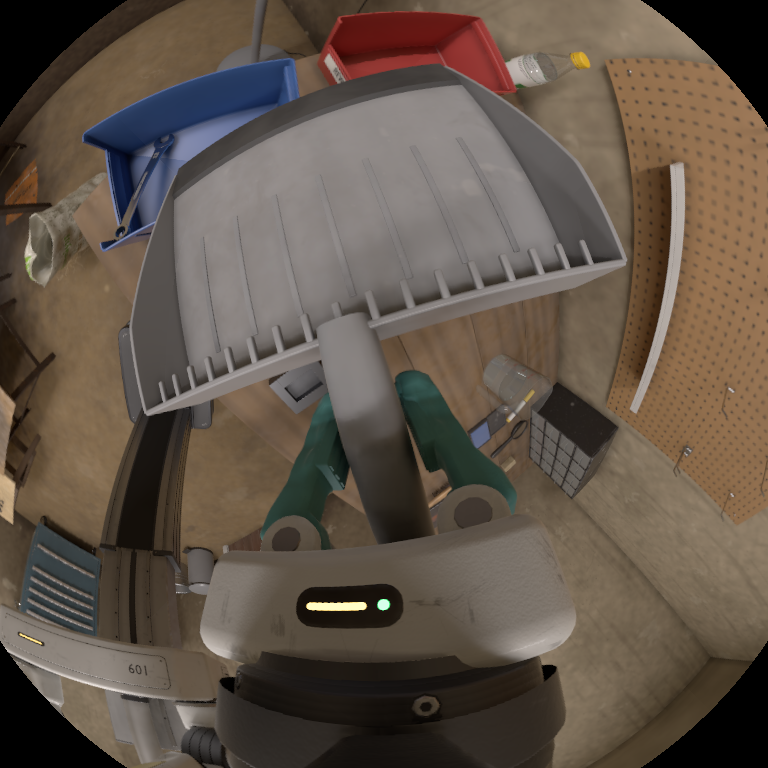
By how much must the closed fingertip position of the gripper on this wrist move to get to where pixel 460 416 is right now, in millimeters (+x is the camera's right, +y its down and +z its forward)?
(210, 80, 608)

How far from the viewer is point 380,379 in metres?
0.090

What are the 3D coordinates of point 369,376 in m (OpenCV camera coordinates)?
(-0.005, -0.002, 0.089)

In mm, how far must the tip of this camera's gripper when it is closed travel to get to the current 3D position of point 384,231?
88

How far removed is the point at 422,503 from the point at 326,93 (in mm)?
270

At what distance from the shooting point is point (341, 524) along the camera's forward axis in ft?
5.781

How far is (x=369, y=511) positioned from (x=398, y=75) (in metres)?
0.279

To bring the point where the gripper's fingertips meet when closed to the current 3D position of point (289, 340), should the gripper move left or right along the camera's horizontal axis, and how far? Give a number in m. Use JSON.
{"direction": "left", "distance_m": 0.048}

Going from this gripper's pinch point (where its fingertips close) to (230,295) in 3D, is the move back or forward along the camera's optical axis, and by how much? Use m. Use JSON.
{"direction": "forward", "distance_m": 0.023}

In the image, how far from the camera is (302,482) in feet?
0.279

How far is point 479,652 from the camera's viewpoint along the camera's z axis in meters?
0.025

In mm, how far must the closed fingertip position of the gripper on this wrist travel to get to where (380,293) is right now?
55

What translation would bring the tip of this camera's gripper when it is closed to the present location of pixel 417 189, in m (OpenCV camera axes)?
(0.021, -0.114, 0.004)

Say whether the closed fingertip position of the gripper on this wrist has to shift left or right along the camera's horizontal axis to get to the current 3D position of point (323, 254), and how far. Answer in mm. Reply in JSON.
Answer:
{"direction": "left", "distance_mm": 30}

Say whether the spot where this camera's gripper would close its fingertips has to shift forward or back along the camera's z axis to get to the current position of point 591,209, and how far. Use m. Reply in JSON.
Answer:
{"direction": "back", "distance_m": 0.041}

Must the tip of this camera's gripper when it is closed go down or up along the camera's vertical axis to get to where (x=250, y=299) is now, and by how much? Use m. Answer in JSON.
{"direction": "up", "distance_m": 0.056}

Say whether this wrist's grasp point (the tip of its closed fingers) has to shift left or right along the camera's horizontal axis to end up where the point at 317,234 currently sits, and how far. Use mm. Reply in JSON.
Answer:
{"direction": "left", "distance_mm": 34}

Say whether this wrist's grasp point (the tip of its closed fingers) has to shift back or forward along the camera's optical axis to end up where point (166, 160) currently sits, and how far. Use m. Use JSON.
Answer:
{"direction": "forward", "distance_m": 0.078}

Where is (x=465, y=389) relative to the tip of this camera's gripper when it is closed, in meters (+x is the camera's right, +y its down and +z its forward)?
(0.208, 0.006, 0.558)

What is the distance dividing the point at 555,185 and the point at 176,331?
239 millimetres
